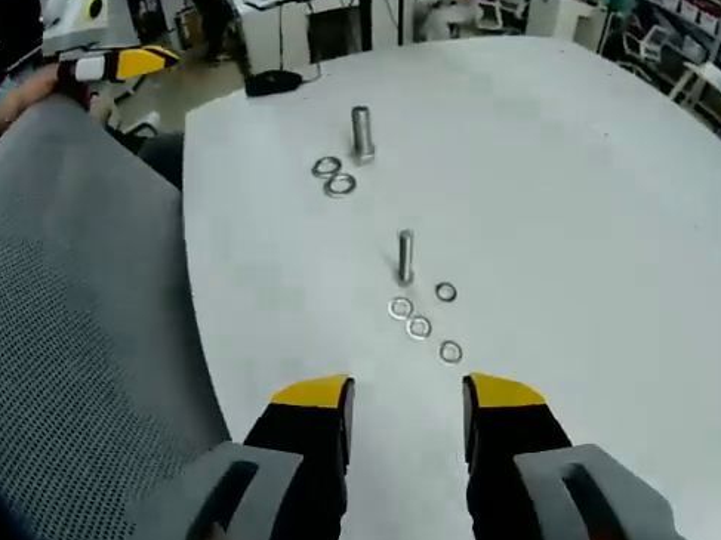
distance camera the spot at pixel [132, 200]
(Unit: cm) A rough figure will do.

28 centimetres

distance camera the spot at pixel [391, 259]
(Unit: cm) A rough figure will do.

27 centimetres

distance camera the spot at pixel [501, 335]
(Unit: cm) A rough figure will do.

22 centimetres

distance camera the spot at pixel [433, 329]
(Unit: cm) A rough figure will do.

23 centimetres

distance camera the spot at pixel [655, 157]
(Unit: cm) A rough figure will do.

32 centimetres

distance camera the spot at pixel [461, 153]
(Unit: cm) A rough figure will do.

34 centimetres

